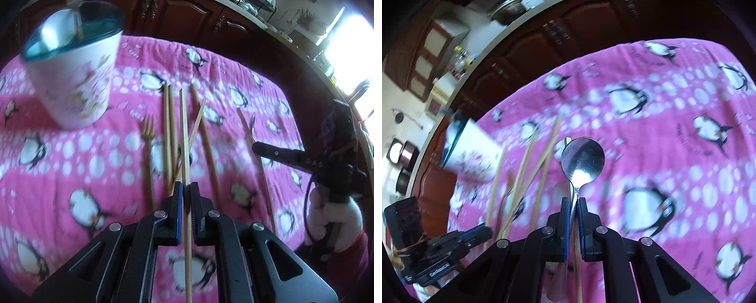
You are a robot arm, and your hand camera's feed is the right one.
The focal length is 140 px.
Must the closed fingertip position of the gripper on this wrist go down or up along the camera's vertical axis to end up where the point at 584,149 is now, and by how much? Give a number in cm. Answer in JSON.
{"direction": "up", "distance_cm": 5.2}

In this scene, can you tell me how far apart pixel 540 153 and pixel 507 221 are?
12.3 centimetres

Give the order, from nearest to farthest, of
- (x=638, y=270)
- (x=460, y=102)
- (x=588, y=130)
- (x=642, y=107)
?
1. (x=638, y=270)
2. (x=642, y=107)
3. (x=588, y=130)
4. (x=460, y=102)

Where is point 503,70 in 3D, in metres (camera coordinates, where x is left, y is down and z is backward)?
(0.423, -0.599, -0.683)

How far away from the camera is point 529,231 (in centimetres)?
17.1

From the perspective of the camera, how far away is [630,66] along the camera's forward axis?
0.531 ft

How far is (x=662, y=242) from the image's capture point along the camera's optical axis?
94 mm

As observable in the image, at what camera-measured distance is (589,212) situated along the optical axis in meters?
0.100

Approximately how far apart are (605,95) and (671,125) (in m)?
0.105

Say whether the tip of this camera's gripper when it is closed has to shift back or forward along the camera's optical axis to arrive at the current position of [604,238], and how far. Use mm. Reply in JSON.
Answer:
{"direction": "back", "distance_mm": 58}

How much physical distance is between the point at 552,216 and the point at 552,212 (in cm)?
7.4

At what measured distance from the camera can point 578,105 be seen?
0.218 m

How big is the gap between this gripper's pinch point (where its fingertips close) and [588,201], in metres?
0.027

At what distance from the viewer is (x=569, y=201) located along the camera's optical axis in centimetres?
11.8

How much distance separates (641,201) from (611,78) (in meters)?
0.175

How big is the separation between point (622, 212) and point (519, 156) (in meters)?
0.205

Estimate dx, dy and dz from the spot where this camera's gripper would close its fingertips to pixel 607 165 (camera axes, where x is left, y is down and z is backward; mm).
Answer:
(-40, -36, -27)

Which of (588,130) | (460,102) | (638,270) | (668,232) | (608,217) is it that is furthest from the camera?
(460,102)

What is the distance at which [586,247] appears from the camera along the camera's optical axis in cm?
6.9

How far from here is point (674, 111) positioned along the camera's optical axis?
132 millimetres

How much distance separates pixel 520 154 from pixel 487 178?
10.1cm

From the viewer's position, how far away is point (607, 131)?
17.7 cm

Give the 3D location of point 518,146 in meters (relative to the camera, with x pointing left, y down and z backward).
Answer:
(0.102, -0.039, -0.272)

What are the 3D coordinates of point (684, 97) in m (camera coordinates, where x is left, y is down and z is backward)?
(-0.144, -0.086, -0.124)

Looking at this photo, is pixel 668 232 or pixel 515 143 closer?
pixel 668 232

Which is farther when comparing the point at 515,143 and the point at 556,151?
the point at 515,143

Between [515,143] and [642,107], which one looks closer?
[642,107]
